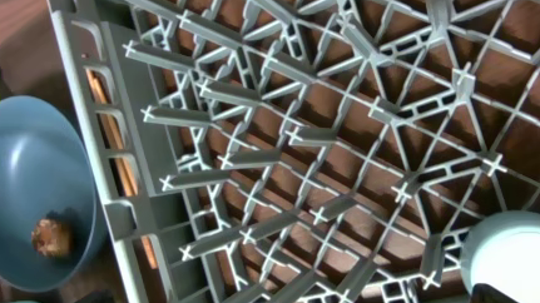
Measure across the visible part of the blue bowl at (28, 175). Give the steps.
True span ≈ 20.3 cm
Opposite edges: (4, 100), (53, 288)
Span in pixels = √((53 − 4)² + (288 − 100)²) = 194 px
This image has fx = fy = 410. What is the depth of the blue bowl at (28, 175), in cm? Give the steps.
Distance = focal length × true span / span in pixels = 410 × 20.3 / 194 = 42.9 cm
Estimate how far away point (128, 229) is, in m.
0.320
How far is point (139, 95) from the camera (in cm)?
37.0
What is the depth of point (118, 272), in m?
0.437
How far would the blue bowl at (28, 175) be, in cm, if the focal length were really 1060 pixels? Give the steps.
Distance = focal length × true span / span in pixels = 1060 × 20.3 / 194 = 110.9 cm
